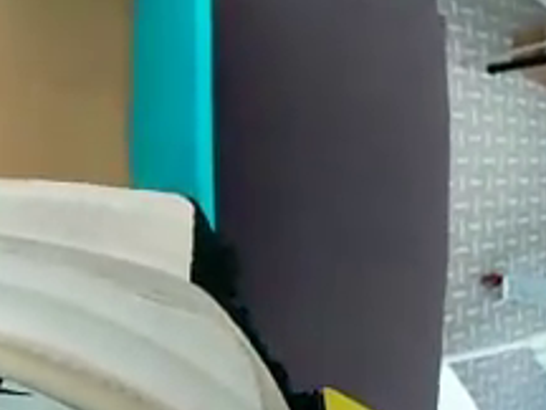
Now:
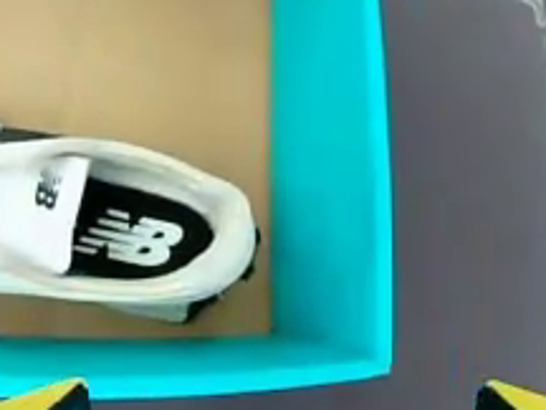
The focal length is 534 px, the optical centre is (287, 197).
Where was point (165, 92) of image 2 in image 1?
[28, 138]
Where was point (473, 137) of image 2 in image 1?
[352, 144]
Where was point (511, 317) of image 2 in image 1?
[384, 317]
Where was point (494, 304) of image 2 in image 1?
[365, 307]
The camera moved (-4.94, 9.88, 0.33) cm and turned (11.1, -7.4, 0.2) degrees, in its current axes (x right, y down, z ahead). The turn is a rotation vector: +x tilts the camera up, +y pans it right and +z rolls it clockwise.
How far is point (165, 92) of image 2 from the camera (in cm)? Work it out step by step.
Same point in image 1: (28, 138)
Lens distortion: too large to triangulate
Estimated depth ≈ 35.2 cm
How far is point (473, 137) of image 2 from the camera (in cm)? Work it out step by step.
Same point in image 1: (352, 144)
Lens distortion: too large to triangulate
Estimated depth ≈ 46.3 cm
